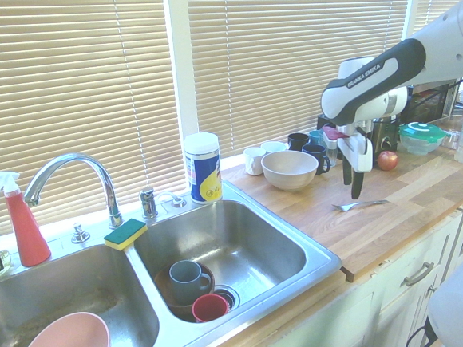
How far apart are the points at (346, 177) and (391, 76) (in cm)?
43.0
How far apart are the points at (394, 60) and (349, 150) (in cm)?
31.8
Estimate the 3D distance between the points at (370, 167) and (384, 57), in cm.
29.1
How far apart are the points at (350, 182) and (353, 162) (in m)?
0.160
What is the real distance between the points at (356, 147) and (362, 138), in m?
0.024
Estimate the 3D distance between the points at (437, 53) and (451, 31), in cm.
3.2
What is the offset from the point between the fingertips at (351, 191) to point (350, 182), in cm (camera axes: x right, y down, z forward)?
1.2, -2.1, 3.4
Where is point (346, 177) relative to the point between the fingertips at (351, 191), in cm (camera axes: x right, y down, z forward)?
-0.3, -3.5, 3.1
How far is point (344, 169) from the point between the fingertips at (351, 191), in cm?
6.3
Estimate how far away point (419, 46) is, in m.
0.468
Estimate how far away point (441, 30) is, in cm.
44.8
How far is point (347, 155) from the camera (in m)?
0.800
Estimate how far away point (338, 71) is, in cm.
74.8
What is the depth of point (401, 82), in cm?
50.6
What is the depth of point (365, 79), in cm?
55.8
